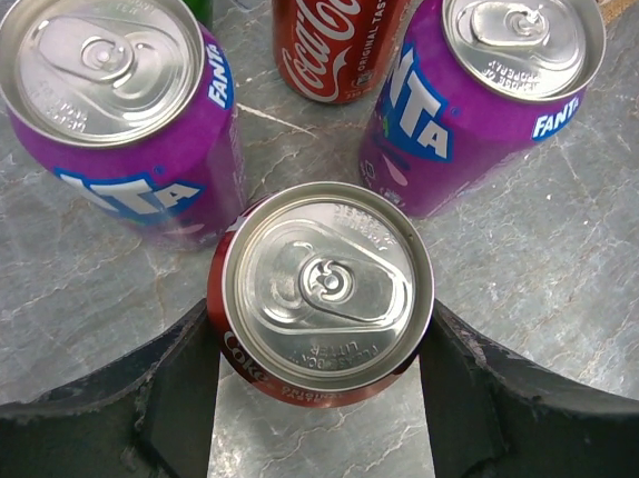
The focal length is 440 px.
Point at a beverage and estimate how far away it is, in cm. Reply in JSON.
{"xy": [492, 71], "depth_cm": 13.1}
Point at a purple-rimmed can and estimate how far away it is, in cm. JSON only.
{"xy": [116, 85], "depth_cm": 11.5}
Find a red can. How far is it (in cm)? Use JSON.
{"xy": [334, 30], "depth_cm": 18.0}
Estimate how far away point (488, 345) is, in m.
0.101
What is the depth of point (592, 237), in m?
0.248
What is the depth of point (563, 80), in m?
0.134
